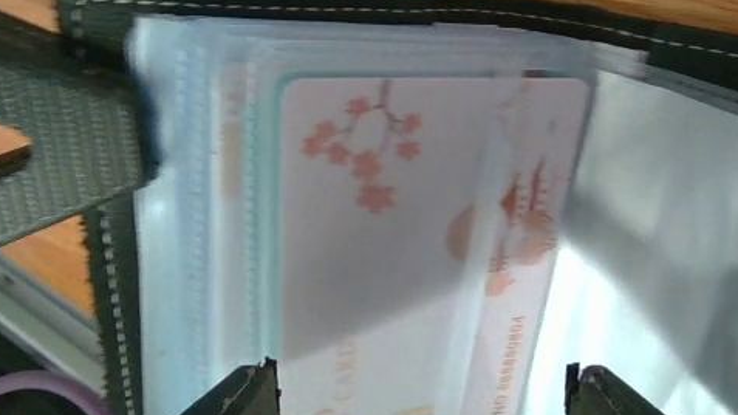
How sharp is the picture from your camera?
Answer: Somewhat blurry and soft
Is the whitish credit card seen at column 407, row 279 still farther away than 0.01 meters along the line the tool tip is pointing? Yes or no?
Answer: Yes
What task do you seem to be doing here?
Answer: I seem to be handling a card in a clear plastic sleeve, perhaps putting it in or taking it out.
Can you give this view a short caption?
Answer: Floral card in a clear sleeve
